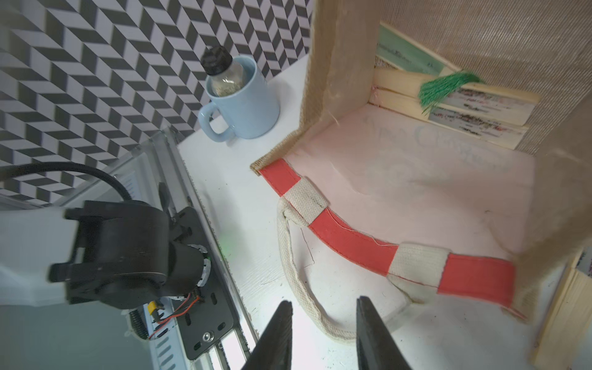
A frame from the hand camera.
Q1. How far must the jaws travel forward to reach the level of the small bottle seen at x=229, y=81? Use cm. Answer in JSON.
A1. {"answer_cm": 29.7}

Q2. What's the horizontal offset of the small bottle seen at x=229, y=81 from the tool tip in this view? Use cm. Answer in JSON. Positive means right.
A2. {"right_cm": -11.5}

